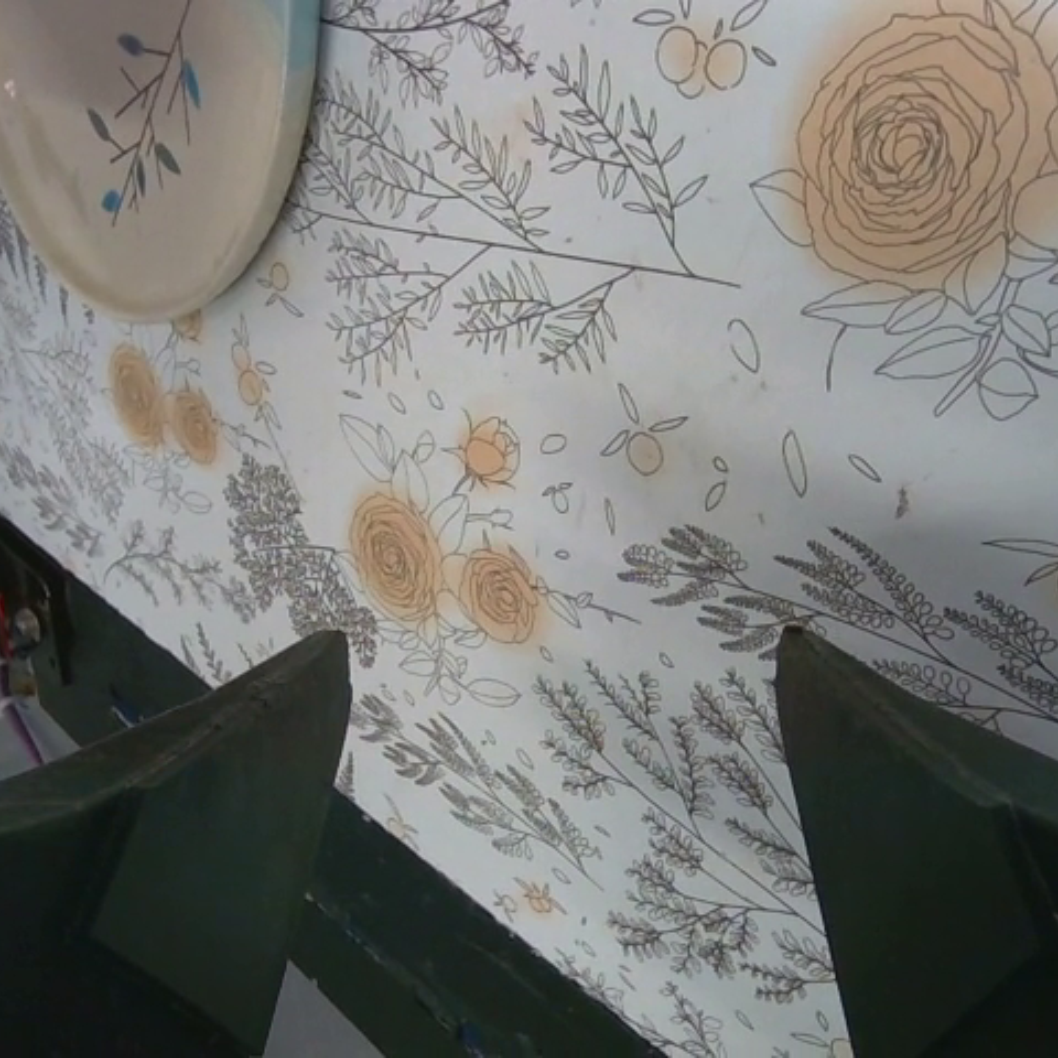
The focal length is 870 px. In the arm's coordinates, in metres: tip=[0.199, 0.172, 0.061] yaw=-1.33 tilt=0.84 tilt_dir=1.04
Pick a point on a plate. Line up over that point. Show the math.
Plate: at (139, 122)
Going straight down, the gripper lands at: (710, 569)
Gap right in the image ≈ -0.193 m
Gap up in the image ≈ 0.103 m
Image right, in the arm's axes = (cos(yaw), sin(yaw)) = (cos(-1.33), sin(-1.33)) = (0.238, -0.971)
Image up, in the arm's axes = (-sin(yaw), cos(yaw)) = (0.971, 0.238)
Move = gap right × image right + gap up × image up = -0.193 × (0.238, -0.971) + 0.103 × (0.971, 0.238) = (0.054, 0.212) m
New position = tip + move = (0.199, 0.172) + (0.054, 0.212) = (0.253, 0.384) m
Length of the move = √(0.054² + 0.212²) = 0.219 m
Already lined up (within 0.02 m)? 0.219 ≥ 0.02, so no
